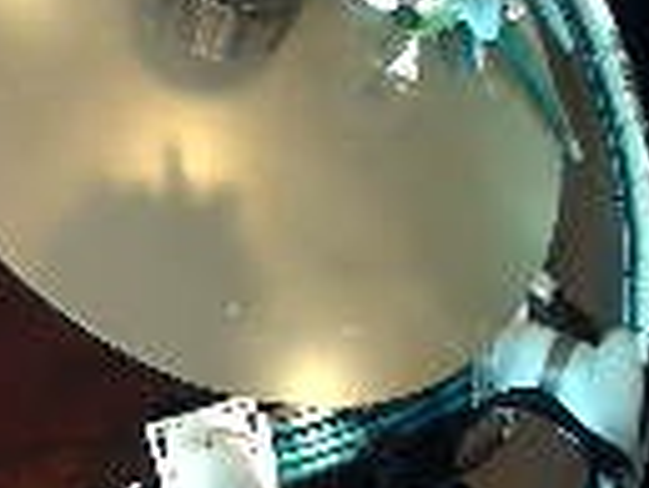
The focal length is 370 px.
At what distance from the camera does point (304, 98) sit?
36.8cm

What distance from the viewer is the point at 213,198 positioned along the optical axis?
328 millimetres

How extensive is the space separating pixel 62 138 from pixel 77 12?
12.3 centimetres

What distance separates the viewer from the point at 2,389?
0.74 m

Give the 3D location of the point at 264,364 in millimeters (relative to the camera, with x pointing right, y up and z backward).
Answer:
(-47, -104, -354)

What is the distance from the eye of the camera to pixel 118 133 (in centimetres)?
29.1

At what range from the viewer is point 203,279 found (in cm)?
32.6

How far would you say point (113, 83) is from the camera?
0.948 ft

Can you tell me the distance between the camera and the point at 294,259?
0.36m

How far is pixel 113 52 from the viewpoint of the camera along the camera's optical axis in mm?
289

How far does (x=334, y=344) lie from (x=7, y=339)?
2.934 ft

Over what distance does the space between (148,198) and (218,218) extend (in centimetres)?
6.2

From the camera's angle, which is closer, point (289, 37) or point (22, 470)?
point (289, 37)

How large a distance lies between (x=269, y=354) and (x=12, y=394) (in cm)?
90.8

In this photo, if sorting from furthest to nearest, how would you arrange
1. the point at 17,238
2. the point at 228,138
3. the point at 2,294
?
the point at 2,294, the point at 228,138, the point at 17,238

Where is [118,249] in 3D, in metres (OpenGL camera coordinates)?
(-0.162, -0.002, -0.292)

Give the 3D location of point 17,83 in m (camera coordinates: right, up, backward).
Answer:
(-0.231, 0.156, -0.249)

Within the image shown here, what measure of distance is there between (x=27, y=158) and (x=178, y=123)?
5.31 inches

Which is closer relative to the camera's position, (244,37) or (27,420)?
(244,37)

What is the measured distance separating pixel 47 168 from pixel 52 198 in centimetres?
2.8

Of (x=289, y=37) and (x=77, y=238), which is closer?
(x=77, y=238)

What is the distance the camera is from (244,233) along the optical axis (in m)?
0.34

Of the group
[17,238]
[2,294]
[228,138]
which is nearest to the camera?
[17,238]
